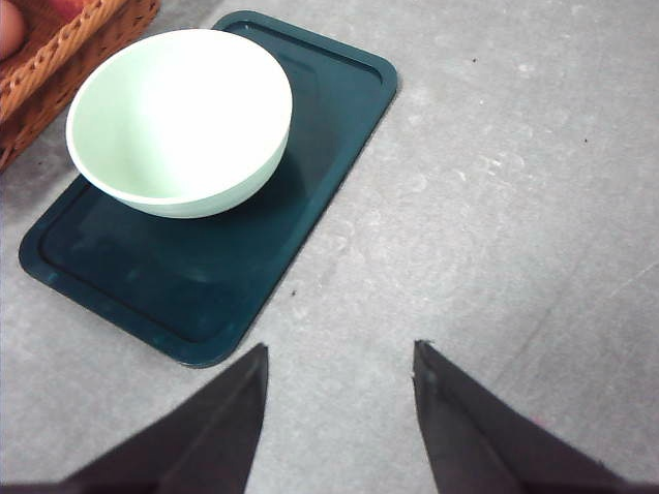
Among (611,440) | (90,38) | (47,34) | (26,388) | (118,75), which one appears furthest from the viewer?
(47,34)

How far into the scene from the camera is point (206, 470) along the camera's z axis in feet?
0.263

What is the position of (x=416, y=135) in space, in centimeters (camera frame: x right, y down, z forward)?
(6.4, -8.2, 34.4)

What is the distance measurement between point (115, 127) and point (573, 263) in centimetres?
30.7

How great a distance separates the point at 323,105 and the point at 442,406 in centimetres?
29.6

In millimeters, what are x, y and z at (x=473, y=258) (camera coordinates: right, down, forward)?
(93, 8, 302)

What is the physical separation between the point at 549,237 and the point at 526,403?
109 mm

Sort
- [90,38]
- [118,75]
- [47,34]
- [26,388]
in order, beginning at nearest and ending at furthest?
[26,388] < [118,75] < [90,38] < [47,34]

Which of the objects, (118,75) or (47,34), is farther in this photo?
(47,34)

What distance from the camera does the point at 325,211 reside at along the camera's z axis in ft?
1.051

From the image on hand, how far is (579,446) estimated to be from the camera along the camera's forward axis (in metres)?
0.253

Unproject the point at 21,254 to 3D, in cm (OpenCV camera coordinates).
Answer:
(-20.0, 0.5, 30.9)

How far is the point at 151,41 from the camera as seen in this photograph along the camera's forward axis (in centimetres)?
30.5

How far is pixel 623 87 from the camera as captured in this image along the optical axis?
0.355 metres

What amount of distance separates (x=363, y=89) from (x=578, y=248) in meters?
0.191

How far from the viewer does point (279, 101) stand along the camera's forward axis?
0.966 feet

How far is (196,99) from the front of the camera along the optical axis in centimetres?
33.3

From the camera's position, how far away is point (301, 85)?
36.5cm

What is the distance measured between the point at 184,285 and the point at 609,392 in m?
0.259

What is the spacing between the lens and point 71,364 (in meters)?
0.283

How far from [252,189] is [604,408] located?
0.237m

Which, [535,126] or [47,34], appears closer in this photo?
[535,126]

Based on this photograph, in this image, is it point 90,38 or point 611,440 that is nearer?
point 611,440
